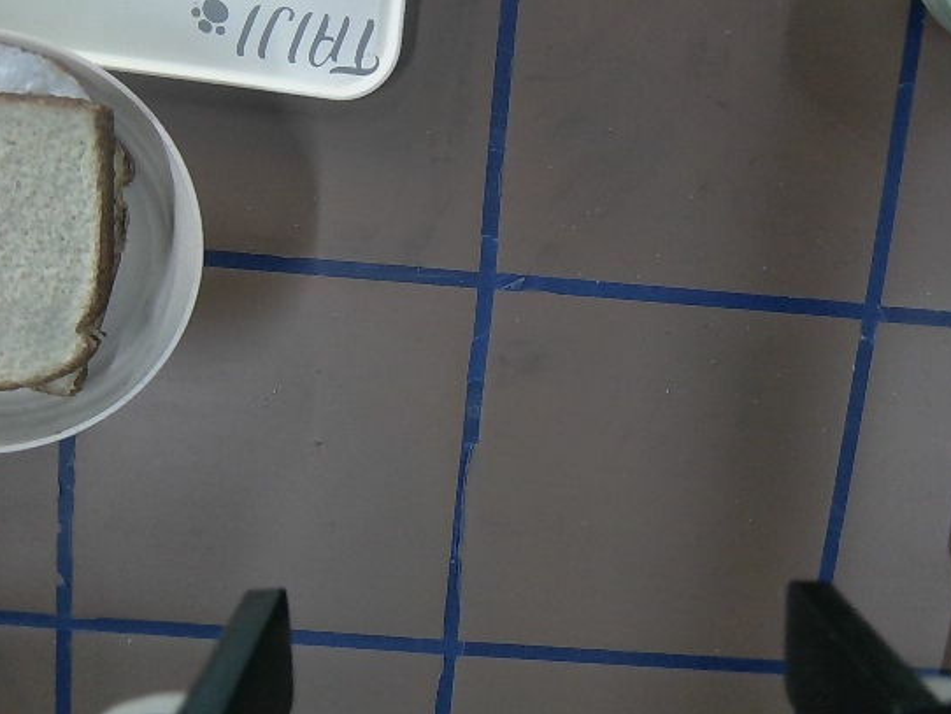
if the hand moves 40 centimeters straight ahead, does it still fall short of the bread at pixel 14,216 no
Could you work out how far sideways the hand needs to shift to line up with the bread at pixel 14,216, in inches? Maybe 8.4 inches left.
